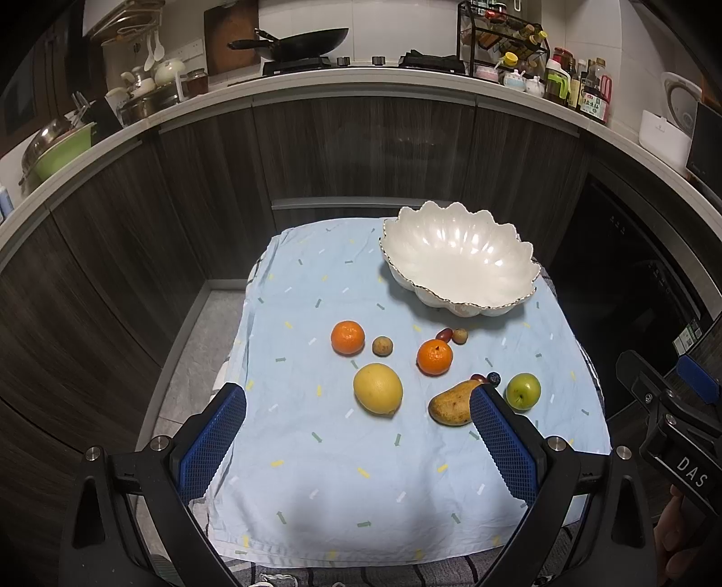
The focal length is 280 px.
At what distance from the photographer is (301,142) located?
0.644 meters

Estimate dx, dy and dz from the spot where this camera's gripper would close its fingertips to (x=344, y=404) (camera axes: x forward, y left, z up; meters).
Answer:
(0.195, 0.016, -0.085)

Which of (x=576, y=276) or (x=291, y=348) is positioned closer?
(x=291, y=348)

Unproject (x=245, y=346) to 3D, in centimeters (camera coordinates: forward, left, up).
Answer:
(37.5, 16.2, -5.7)

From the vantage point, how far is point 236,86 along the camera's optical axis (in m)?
0.488

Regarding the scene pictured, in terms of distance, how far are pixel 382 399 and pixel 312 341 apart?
0.144 m

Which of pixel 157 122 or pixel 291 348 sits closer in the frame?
pixel 291 348

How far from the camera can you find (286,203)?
794 mm

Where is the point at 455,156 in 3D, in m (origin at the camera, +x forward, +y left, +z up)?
(0.645, -0.268, 0.410)

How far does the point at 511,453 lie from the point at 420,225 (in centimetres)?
50.0

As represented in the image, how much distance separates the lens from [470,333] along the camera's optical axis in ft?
1.292

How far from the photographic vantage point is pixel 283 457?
27.9 centimetres

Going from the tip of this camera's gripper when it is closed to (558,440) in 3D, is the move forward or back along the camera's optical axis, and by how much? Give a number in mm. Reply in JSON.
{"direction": "back", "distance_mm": 68}

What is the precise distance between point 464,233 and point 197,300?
1.018 meters

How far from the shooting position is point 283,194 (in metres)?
0.771

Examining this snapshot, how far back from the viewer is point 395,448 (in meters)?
0.287

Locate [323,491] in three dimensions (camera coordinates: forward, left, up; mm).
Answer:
(254, 37, -200)

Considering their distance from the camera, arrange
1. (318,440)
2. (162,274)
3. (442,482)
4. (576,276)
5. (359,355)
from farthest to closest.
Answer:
(162,274)
(576,276)
(359,355)
(318,440)
(442,482)

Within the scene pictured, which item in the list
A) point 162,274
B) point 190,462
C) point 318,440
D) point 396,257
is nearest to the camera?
point 190,462

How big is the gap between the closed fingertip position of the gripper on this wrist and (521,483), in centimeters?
8.8

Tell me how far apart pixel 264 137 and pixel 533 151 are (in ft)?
2.486

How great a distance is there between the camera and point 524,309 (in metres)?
0.416

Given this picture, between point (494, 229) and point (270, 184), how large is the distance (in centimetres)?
62.6

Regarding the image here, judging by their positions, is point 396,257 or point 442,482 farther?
point 396,257

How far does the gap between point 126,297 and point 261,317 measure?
55.9 centimetres

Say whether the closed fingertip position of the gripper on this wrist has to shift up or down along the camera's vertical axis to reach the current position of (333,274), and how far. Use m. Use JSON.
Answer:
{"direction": "up", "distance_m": 0.092}

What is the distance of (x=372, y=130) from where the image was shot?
612mm
